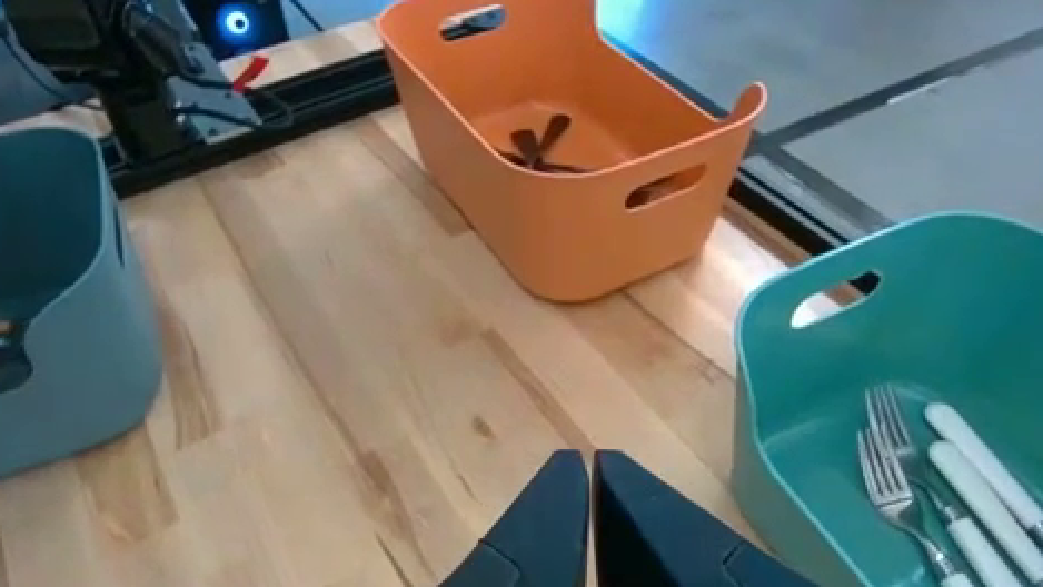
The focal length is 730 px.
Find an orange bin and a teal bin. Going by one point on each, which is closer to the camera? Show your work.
Orange bin: at (588, 232), depth ≈ 43.8 cm
Teal bin: at (1004, 327), depth ≈ 38.6 cm
Compare the depths: 38.6 < 43.8
Closer to the camera: teal bin
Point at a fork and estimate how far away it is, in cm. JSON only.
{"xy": [888, 492], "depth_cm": 38.9}
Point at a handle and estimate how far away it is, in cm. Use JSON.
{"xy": [944, 416], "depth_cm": 41.5}
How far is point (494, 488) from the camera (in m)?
0.41
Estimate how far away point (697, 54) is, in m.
2.50
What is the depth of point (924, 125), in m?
2.17
